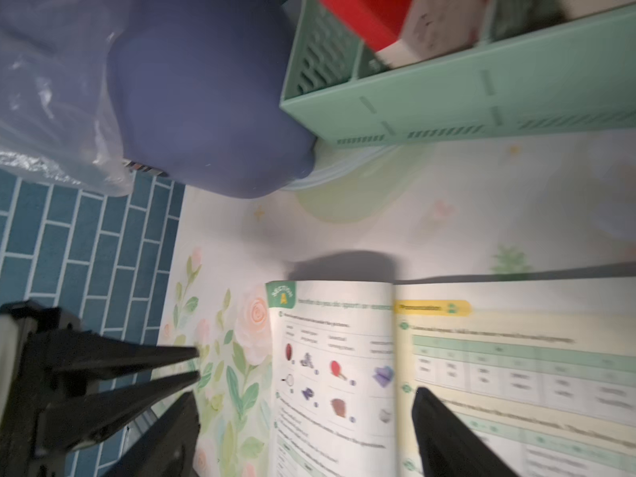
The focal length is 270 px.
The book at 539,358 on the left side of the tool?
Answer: No.
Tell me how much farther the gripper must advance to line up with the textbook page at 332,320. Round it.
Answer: About 12 centimetres.
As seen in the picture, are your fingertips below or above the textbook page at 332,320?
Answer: Below.
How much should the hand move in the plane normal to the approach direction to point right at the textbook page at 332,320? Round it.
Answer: 3 centimetres right, 7 centimetres down.
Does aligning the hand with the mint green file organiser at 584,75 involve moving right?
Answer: Yes.
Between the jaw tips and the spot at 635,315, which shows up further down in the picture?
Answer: The jaw tips.
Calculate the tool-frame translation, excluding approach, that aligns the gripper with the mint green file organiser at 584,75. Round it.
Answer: 14 centimetres right, 10 centimetres up.
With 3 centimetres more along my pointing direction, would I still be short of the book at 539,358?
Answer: Yes.
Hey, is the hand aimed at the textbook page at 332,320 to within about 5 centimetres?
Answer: No.
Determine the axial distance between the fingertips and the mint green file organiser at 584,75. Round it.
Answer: About 9 centimetres.
